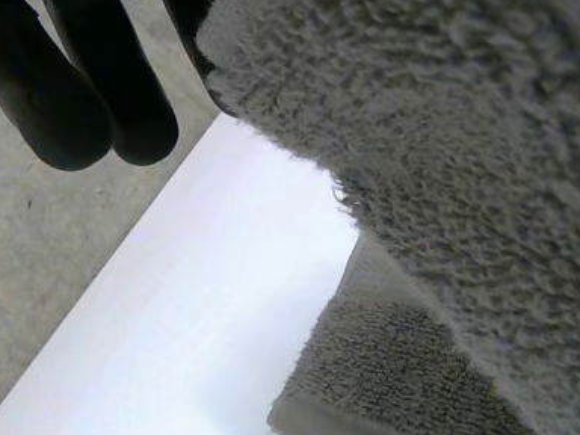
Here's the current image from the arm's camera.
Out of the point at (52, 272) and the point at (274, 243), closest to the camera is the point at (274, 243).
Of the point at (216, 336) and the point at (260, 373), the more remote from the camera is the point at (216, 336).
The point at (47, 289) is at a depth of 58.5 centimetres.
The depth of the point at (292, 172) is 42.8 centimetres.
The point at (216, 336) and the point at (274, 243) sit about 6.7 centimetres from each other.
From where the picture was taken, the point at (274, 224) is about 39.6 centimetres away.
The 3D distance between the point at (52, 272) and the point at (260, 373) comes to 36.0 centimetres.
